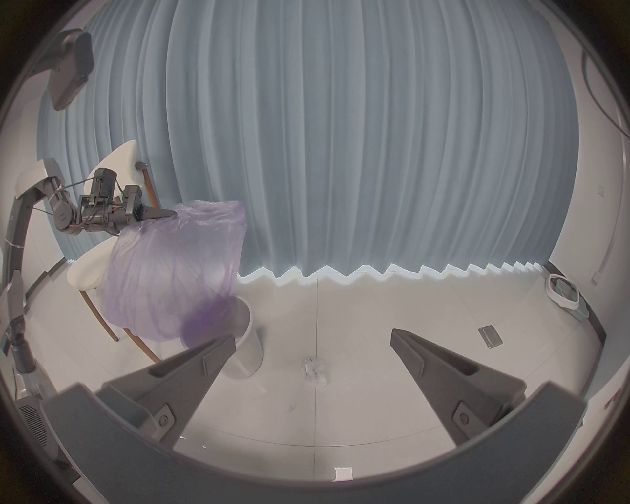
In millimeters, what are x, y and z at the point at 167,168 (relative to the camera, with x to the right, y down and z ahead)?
(-676, -391, 582)

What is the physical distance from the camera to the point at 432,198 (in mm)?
620

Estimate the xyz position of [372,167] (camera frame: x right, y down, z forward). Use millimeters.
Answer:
(224, -326, 595)

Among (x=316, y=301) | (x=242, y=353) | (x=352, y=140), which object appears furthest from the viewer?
(x=316, y=301)

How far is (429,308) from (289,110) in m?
0.972

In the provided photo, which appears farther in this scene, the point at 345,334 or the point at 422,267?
the point at 422,267

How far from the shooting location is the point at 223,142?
1.820ft

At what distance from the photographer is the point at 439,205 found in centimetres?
62.9

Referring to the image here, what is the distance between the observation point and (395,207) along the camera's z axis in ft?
2.181

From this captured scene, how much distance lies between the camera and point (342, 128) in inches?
21.16

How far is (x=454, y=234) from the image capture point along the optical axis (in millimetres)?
686

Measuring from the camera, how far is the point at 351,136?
0.530 m

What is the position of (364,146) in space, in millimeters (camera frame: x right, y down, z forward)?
(178, -381, 538)

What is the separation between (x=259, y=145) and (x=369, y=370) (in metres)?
0.866

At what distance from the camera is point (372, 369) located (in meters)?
0.481

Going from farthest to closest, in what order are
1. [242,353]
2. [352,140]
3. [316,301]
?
[316,301] → [352,140] → [242,353]

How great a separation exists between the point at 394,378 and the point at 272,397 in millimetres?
392

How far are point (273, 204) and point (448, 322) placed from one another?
0.884 meters

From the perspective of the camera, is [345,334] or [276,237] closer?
[345,334]

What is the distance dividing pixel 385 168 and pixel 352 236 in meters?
0.318

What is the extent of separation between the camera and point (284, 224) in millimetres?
775

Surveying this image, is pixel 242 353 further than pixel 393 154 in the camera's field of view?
No

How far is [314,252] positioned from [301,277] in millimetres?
151
